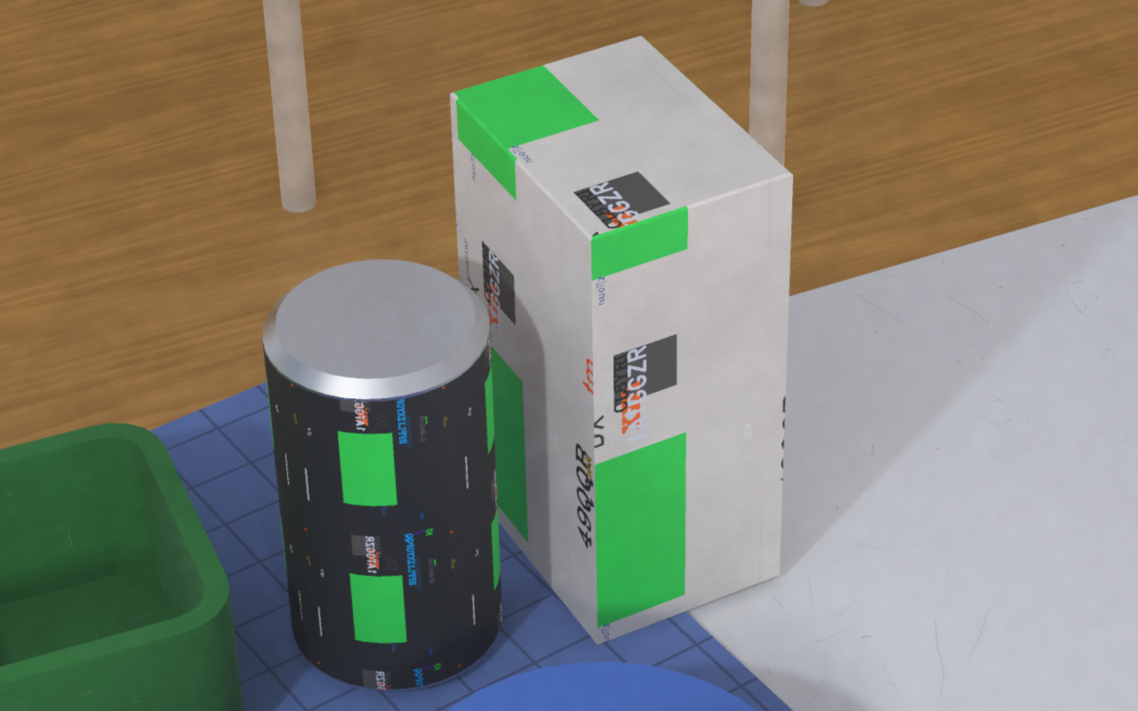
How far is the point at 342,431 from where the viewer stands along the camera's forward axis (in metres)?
0.84

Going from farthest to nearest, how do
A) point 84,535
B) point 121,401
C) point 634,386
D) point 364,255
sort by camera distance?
1. point 364,255
2. point 121,401
3. point 84,535
4. point 634,386

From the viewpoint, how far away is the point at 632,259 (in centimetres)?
83.7

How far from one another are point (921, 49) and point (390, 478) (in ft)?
5.84

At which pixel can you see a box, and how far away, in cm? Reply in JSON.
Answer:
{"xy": [629, 330], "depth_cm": 85.1}

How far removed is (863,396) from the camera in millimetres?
1020

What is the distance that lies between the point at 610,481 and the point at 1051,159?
1604 millimetres

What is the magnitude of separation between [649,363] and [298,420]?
104 millimetres

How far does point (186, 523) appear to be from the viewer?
2.886 feet

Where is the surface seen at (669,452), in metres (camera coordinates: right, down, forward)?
(0.030, 0.029, 0.888)

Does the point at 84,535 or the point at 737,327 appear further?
the point at 84,535

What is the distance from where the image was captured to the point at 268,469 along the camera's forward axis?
99.1 cm

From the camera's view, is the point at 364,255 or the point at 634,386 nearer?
the point at 634,386

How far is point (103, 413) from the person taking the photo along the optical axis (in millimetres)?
2181

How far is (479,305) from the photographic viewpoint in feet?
2.83

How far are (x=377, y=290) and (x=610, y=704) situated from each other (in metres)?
0.14

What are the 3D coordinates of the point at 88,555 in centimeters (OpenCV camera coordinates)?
(-15.3, 6.4, 93.7)

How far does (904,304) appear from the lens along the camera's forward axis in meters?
1.06
